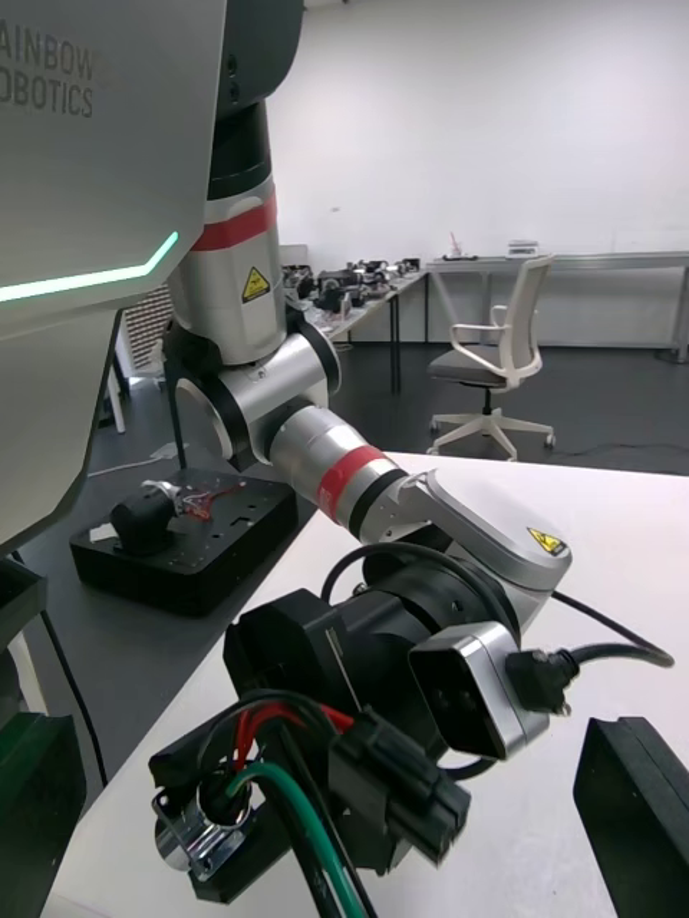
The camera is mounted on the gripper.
What width must the gripper clear to close on the small black plug located at <537, 680> in centimetres? Roughly is fine. Just the number.
2
How far does the camera sit from the small black plug located at <537, 680> in centimetres? Roughly is fine. Just the number.
19
